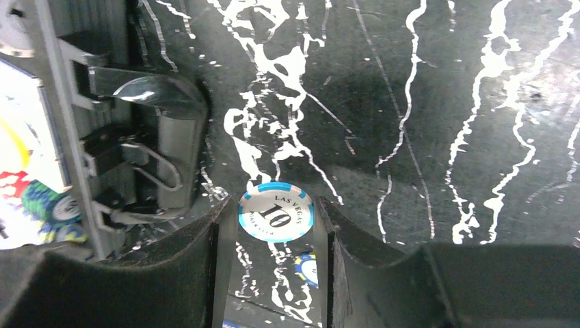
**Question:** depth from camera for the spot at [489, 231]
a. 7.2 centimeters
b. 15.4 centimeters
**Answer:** b

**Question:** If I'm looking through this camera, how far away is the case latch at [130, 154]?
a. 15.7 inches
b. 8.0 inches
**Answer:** b

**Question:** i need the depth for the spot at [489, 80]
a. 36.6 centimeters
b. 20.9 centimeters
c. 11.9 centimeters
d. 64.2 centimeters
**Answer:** c

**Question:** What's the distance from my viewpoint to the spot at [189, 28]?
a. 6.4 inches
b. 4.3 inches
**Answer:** a

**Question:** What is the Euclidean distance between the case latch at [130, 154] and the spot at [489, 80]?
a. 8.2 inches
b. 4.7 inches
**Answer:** a

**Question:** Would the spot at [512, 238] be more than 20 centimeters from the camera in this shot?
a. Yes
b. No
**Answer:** b

